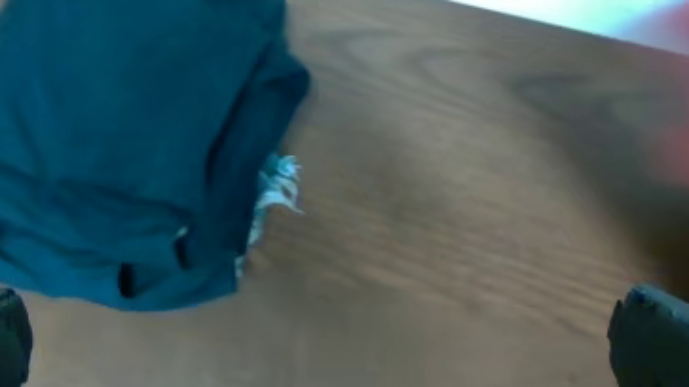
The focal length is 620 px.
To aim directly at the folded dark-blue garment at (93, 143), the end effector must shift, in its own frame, down.
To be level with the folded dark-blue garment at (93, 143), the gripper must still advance 301 millimeters.
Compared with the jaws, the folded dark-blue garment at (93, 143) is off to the left.
